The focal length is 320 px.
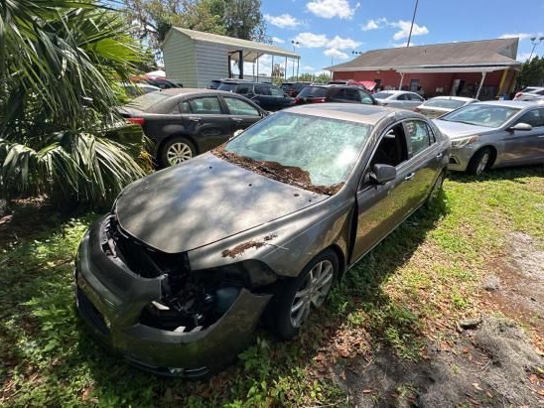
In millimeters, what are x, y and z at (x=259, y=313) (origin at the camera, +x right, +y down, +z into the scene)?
(-69, 627, 1820)

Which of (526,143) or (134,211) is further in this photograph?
(526,143)

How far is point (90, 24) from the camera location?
334cm

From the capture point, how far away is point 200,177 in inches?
99.7

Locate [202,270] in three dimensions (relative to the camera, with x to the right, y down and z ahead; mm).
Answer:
(-377, 360, 1730)

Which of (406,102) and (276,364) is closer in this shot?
(276,364)

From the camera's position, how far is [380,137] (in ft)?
9.10

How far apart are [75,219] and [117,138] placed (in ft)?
3.35

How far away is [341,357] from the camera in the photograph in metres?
2.22

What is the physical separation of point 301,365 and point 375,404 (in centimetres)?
51

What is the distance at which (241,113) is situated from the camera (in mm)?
6152

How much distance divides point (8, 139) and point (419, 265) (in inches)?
168

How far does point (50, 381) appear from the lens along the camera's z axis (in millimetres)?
1904

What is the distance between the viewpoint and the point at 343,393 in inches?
77.9

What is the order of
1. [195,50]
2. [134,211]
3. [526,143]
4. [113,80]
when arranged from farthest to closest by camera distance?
[195,50], [526,143], [113,80], [134,211]

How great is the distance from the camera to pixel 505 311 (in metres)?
2.79

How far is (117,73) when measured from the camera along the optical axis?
3.75m

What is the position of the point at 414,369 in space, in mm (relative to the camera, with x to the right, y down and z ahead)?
(1000, 1162, 2182)

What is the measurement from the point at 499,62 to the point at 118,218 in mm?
29649

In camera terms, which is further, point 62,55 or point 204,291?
point 62,55

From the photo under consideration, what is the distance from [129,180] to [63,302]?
144 cm

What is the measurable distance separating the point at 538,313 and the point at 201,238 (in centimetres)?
309

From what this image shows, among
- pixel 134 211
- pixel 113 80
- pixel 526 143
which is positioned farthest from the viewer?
pixel 526 143
